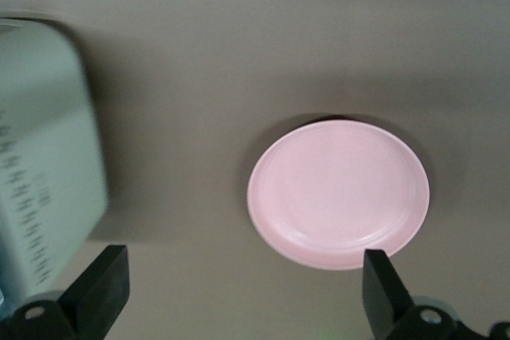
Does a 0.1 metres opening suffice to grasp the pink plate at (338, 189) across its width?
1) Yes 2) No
2
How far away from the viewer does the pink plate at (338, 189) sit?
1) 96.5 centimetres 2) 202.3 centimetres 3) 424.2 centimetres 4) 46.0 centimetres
4
